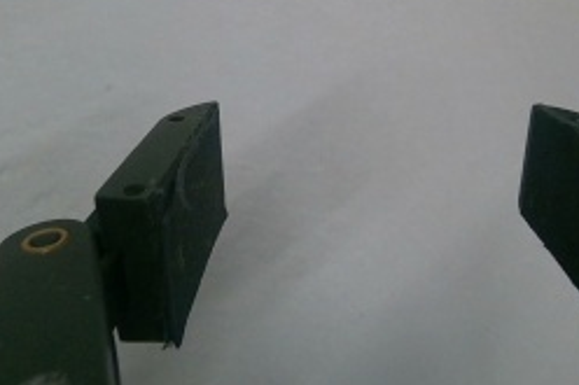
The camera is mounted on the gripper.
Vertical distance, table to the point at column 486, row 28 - 0.0 cm
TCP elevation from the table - 3.9 cm
